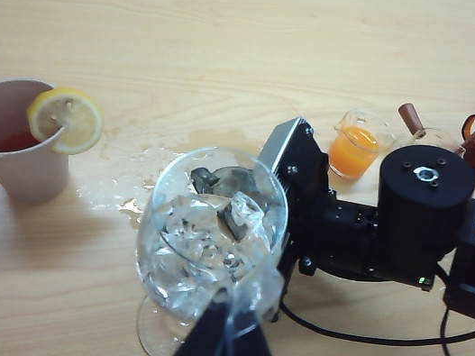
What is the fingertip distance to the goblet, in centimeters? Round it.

10 cm, roughly.

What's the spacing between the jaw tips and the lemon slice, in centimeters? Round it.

Around 27 cm, I'd say.

